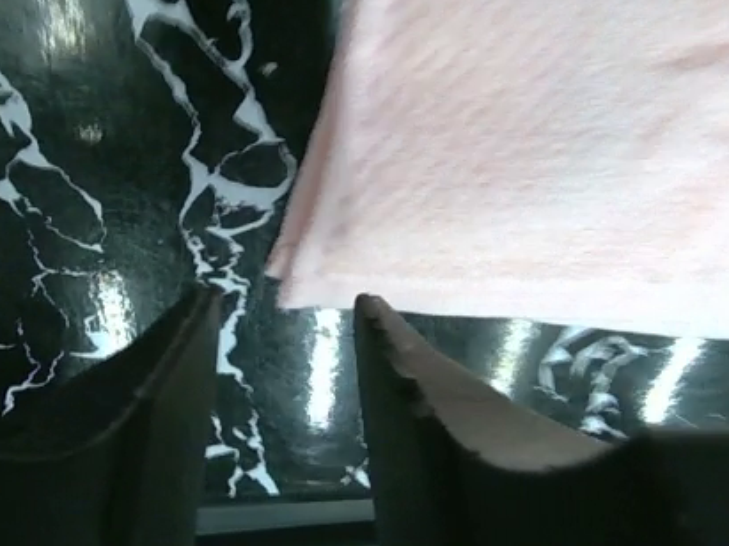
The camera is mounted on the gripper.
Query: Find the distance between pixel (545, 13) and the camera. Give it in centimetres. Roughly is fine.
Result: 15 cm
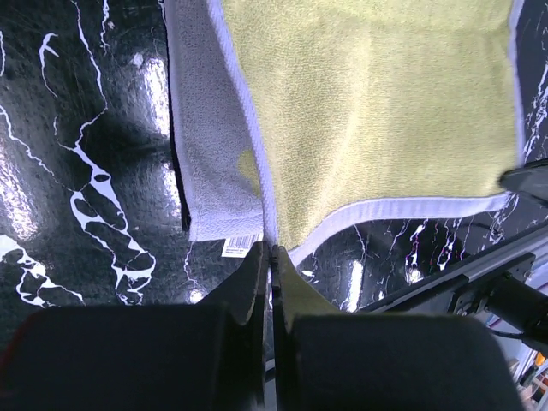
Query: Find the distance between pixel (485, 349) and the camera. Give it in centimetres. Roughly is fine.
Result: 3 cm
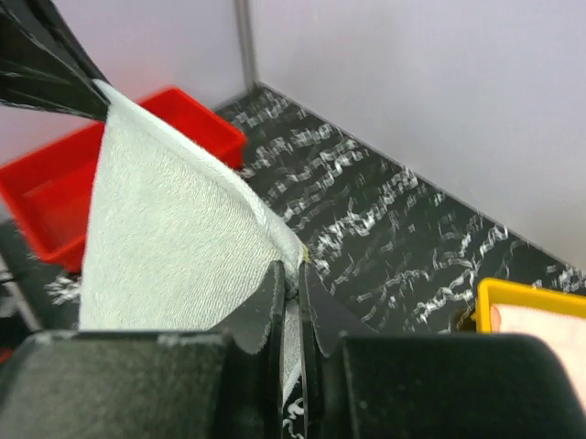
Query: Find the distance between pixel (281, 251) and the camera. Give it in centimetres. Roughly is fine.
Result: 15 cm
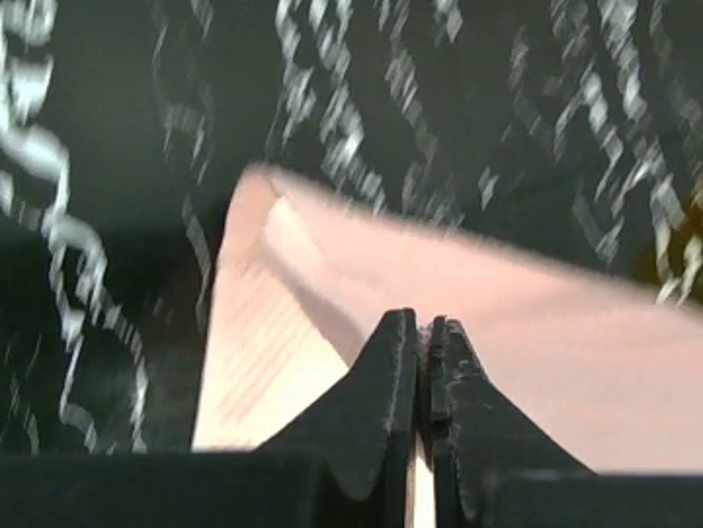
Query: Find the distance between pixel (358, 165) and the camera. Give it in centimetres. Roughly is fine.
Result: 38 cm
